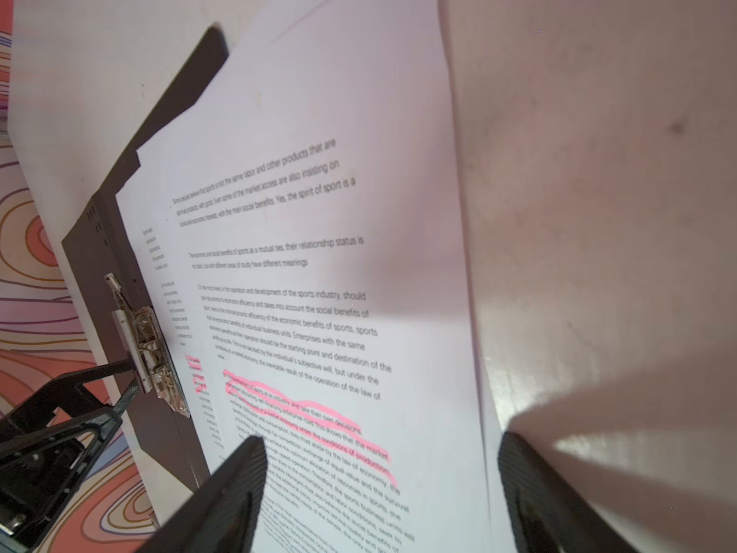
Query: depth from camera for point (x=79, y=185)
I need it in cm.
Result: Looks like 33.3 cm.
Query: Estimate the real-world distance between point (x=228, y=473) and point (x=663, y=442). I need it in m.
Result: 0.104 m
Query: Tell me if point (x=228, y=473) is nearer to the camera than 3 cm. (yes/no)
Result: no
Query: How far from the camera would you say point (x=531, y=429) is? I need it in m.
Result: Close to 0.090 m.
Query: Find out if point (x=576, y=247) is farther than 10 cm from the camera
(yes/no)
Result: no
